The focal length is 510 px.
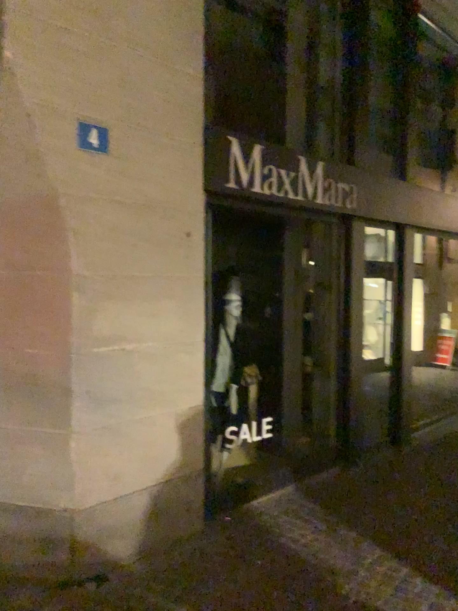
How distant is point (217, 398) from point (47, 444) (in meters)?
1.90

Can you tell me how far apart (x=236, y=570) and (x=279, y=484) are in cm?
138

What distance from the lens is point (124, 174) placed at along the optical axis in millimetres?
3049

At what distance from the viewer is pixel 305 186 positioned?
14.4ft

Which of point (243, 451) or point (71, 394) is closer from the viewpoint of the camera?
point (71, 394)

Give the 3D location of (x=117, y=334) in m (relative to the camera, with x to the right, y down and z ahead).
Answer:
(-0.66, 0.21, 3.05)

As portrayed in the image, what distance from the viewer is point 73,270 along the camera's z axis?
2.84 meters

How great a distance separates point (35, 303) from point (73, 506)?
3.85 feet

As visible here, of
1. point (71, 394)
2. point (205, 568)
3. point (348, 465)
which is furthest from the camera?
point (348, 465)

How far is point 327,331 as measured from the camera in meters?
4.99

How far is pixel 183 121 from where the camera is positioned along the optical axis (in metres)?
3.38

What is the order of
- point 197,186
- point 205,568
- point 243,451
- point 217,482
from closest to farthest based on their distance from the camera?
1. point 205,568
2. point 197,186
3. point 217,482
4. point 243,451

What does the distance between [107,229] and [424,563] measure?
2880mm

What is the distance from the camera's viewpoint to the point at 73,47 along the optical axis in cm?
279

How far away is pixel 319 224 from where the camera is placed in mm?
4910

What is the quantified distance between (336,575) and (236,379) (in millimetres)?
2147

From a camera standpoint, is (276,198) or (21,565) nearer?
(21,565)

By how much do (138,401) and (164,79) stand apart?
2040 mm

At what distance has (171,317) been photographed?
336 cm

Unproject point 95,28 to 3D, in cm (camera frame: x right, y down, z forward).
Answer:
(-74, -152, 287)

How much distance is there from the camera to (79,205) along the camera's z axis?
2855 mm

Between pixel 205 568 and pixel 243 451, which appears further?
pixel 243 451

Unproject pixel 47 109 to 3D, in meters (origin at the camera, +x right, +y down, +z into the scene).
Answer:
(-0.95, -1.00, 2.70)
